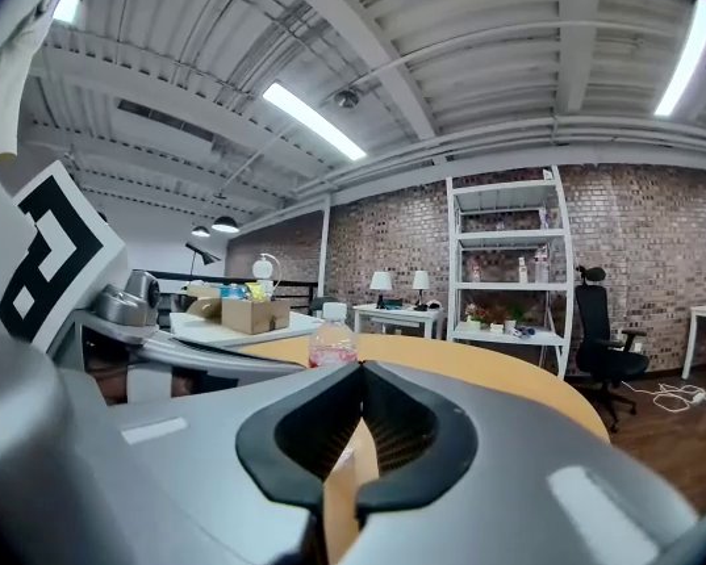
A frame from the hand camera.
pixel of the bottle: (x=330, y=340)
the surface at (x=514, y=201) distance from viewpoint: 1.52 metres
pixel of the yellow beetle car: no yellow beetle car in view
